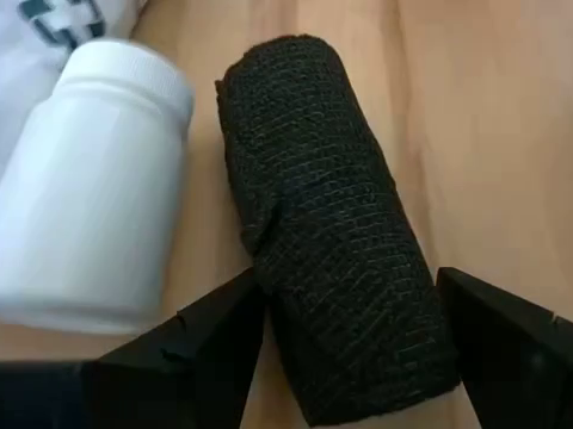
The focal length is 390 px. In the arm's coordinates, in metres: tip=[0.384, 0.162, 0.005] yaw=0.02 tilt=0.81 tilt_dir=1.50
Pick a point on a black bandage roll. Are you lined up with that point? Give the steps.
Black bandage roll: pixel (328, 227)
Spot straight below the gripper: (349, 281)
Offset right in the image ~ -0.009 m
Offset up in the image ~ 0.004 m
Image right, in the arm's axes = (cos(yaw), sin(yaw)) = (cos(0.02), sin(0.02)) = (1.000, 0.020)
Image up, in the arm's axes = (-sin(yaw), cos(yaw)) = (-0.020, 1.000)
Move = offset right * image right + offset up * image up = -0.009 * (1.000, 0.020) + 0.004 * (-0.020, 1.000) = (-0.009, 0.004) m
Target = tip + move = (0.384, 0.162) + (-0.009, 0.004) = (0.375, 0.166) m
Distance to move = sqrt((-0.009)**2 + 0.004**2) = 0.010 m
Lined up (within 0.02 m)? 0.010 < 0.02, so yes
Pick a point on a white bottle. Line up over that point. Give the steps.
White bottle: pixel (78, 191)
Spot straight below the gripper: (349, 281)
Offset right in the image ~ -0.064 m
Offset up in the image ~ 0.010 m
Image right, in the arm's axes = (cos(yaw), sin(yaw)) = (cos(0.02), sin(0.02)) = (1.000, 0.020)
Image up, in the arm's axes = (-sin(yaw), cos(yaw)) = (-0.020, 1.000)
Move = offset right * image right + offset up * image up = -0.064 * (1.000, 0.020) + 0.010 * (-0.020, 1.000) = (-0.064, 0.009) m
Target = tip + move = (0.384, 0.162) + (-0.064, 0.009) = (0.320, 0.171) m
Distance to move = sqrt((-0.064)**2 + 0.009**2) = 0.065 m
Lined up before the move (within 0.02 m)? 0.065 >= 0.02, so no
